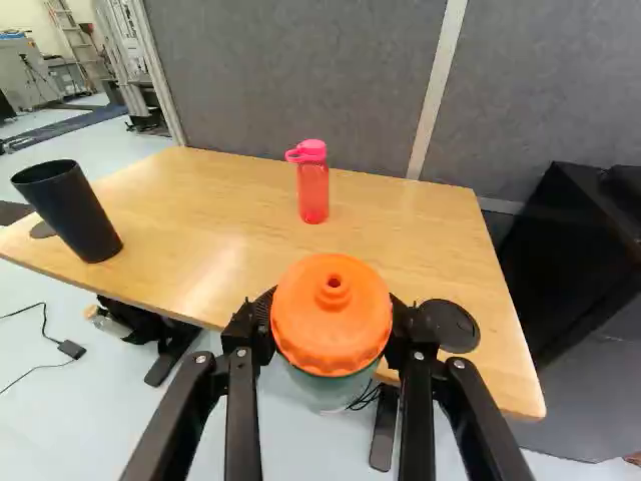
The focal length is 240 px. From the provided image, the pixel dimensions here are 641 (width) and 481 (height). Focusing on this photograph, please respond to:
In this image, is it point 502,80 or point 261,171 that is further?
point 261,171

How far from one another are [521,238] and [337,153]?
627 millimetres

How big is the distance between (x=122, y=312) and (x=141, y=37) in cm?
92.6

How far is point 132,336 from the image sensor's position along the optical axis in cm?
98.1

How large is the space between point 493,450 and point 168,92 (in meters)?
1.105

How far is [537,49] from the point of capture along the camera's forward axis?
51.4 centimetres

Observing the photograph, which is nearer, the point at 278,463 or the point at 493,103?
the point at 493,103

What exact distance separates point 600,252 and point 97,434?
1492 mm

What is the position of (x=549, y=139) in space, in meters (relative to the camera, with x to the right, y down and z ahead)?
(0.582, -0.293, 0.614)

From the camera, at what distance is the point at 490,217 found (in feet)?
2.588

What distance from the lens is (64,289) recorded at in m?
1.256

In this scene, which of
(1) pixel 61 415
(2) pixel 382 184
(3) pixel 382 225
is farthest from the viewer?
(1) pixel 61 415

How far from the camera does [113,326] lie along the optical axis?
91.1 cm

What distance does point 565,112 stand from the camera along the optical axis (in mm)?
570

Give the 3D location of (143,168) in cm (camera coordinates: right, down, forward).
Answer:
(-58.6, -25.9, 74.6)

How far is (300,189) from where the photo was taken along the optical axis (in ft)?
1.690

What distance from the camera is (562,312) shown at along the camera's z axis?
1.595 ft

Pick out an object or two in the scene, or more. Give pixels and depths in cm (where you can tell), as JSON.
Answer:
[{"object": "red bottle", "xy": [312, 193], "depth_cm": 50.8}, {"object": "cup", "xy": [75, 214], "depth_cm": 37.3}, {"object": "green bottle", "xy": [333, 316]}, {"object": "table", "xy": [421, 230], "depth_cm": 55.6}]
